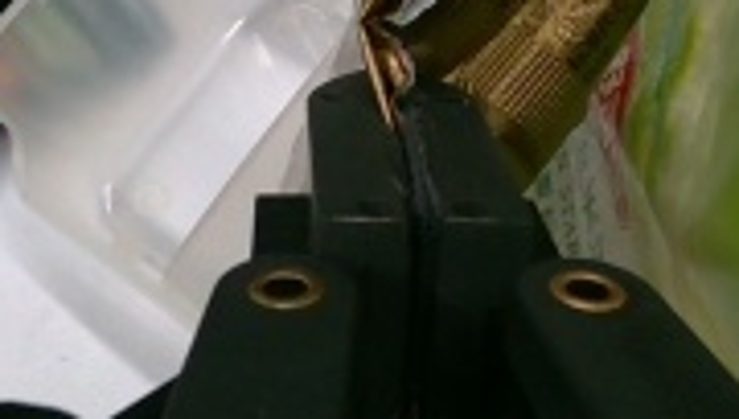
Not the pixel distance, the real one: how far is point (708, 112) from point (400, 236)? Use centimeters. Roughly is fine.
They're about 5 cm apart.
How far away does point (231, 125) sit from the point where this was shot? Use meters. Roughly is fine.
I'd say 0.34 m.
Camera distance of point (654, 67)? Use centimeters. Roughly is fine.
About 13 cm from the camera.
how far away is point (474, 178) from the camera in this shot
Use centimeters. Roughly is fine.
It's about 9 cm away.
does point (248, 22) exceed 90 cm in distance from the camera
No.
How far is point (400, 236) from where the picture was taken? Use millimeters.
Roughly 81 mm from the viewpoint.
